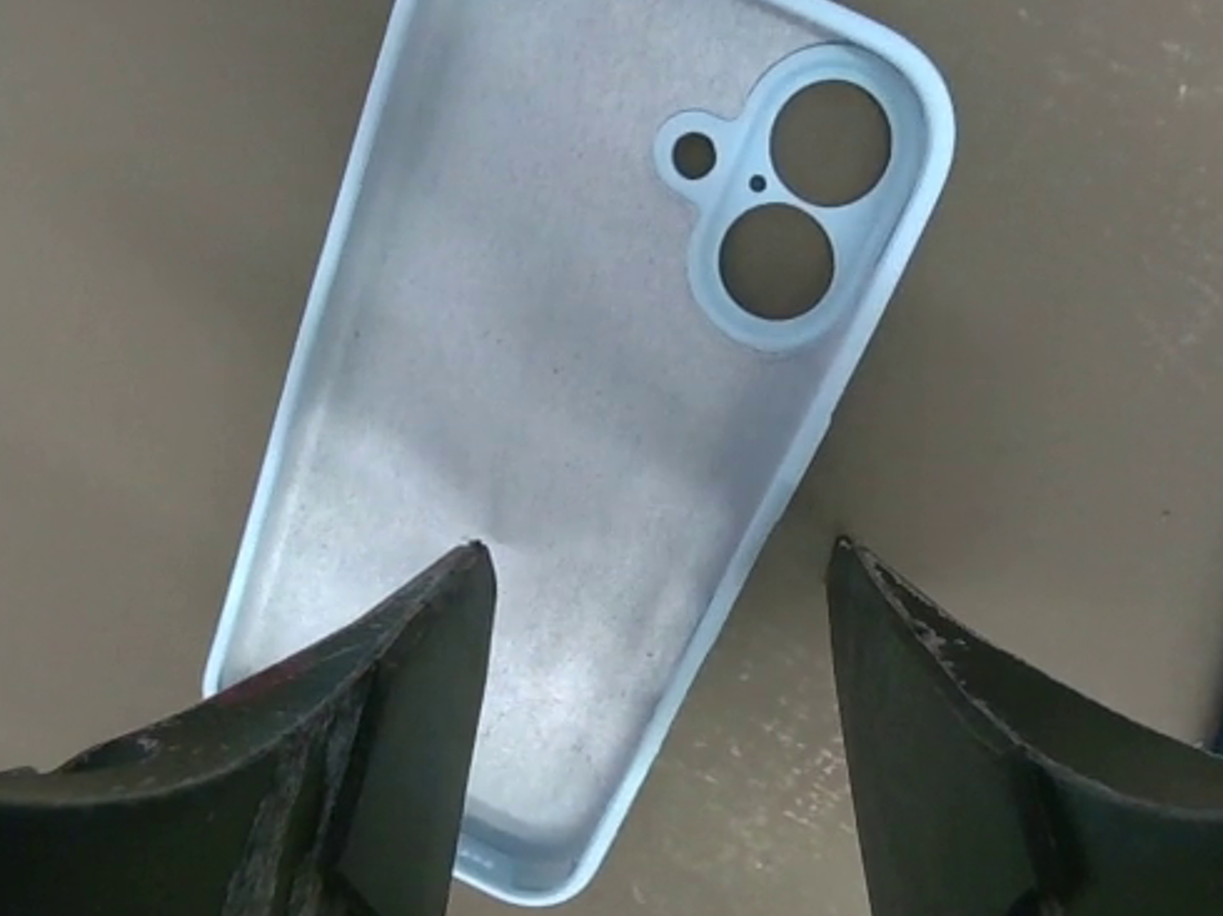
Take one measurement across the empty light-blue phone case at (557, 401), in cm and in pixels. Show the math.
Actual span ≈ 8.0 cm
Opposite edges: (311, 290), (784, 504)
Span in pixels = √((784 - 311)² + (504 - 290)²) = 519 px
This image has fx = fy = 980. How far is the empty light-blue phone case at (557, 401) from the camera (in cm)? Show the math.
Distance = focal length × actual span / span in pixels = 980 × 8.0 / 519 = 15.1 cm
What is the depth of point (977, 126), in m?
0.13
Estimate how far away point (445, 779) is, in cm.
11.8
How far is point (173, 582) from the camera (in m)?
0.18
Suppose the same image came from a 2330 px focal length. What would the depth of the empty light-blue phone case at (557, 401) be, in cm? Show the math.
Distance = focal length × actual span / span in pixels = 2330 × 8.0 / 519 = 35.9 cm
